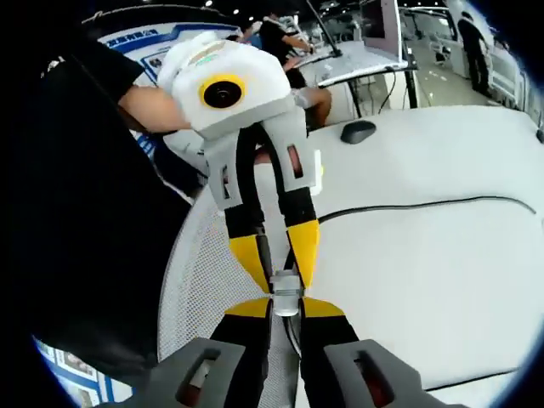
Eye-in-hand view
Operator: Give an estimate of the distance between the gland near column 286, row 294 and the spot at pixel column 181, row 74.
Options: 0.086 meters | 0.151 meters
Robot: 0.151 meters
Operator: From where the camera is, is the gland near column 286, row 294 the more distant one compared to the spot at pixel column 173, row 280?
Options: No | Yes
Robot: No
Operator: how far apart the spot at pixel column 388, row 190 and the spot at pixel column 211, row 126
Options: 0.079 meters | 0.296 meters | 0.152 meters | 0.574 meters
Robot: 0.296 meters
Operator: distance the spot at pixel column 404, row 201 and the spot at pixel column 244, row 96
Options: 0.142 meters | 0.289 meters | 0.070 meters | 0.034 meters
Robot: 0.289 meters
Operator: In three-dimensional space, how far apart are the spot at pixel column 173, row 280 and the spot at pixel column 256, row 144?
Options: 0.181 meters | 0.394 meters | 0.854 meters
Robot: 0.181 meters
